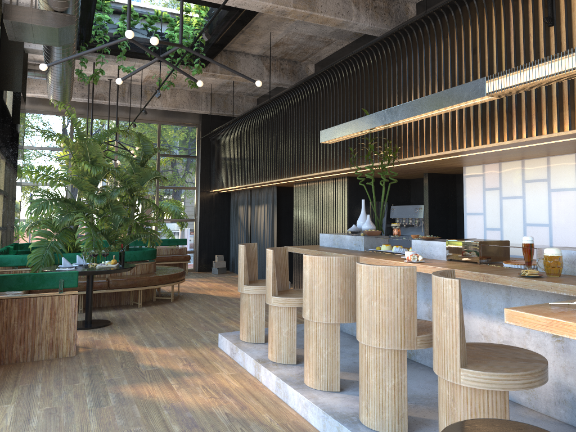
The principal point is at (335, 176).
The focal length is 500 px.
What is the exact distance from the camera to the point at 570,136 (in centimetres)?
387

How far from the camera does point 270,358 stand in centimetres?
438

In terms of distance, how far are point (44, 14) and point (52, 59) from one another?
1.90 m

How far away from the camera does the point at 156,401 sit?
12.5 ft

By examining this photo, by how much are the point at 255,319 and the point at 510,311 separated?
3.51 metres

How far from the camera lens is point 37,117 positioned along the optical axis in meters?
11.3

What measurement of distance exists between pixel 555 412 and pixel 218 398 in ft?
7.93

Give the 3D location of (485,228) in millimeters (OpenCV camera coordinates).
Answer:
(1769, 620, 5885)

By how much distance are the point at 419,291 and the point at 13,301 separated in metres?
3.88

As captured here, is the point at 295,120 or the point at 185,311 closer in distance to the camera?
the point at 185,311

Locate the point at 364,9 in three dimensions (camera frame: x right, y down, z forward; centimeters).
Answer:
(38, -223, 671)

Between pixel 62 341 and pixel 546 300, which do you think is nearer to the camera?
pixel 546 300

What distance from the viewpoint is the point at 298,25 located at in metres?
7.95

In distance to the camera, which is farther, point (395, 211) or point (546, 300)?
point (395, 211)

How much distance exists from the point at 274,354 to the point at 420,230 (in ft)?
12.3

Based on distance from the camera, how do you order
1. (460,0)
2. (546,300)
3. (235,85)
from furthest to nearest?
(235,85) > (460,0) > (546,300)

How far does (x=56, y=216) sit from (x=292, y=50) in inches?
189

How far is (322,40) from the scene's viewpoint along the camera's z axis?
8644 mm

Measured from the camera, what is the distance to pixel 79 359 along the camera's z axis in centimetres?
494

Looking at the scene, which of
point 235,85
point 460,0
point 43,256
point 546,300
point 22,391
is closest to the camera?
point 546,300

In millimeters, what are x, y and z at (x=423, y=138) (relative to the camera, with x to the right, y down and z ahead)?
(947, -404, 5399)

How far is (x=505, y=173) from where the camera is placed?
566 cm

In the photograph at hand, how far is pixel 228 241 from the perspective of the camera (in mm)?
12994
